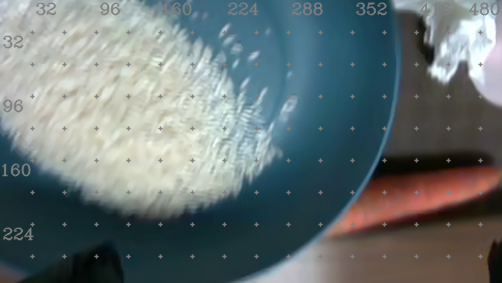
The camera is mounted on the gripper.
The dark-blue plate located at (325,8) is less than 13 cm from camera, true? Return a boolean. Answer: False
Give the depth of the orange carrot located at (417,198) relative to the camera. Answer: Roughly 22.2 cm.
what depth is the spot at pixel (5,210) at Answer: Roughly 19.3 cm.
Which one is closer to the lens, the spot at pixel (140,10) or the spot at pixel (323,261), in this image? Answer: The spot at pixel (140,10).
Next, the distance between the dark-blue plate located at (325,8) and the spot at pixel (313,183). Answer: Roughly 8.7 cm.
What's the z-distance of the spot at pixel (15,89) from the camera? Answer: Roughly 19.2 cm.
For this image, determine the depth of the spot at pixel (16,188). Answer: Roughly 19.9 cm.
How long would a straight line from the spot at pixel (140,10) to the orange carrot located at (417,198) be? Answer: Roughly 17.8 cm.
